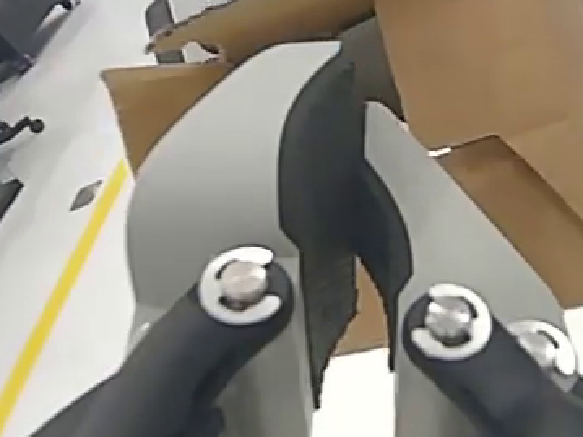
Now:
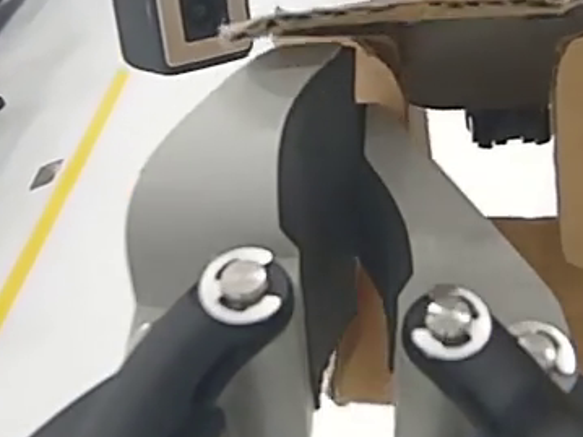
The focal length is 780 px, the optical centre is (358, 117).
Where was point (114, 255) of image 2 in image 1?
hidden
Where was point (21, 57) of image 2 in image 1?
[60, 81]
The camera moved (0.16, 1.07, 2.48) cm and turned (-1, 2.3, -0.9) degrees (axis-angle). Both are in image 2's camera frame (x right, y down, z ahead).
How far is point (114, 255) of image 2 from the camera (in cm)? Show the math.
Same point in image 1: hidden, so can't triangulate
Depth by eye ≈ 211.1 cm
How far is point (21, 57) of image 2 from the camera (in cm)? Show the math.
Same point in image 1: (60, 81)
Lens distortion: small
With the camera's turn undone = (60, 81) rotated by (1, -2.3, 0.9) degrees = (24, 62)
Parallax in y = 62 − 57 = 5 px, too small to triangulate
Depth by eye ≈ 375.7 cm
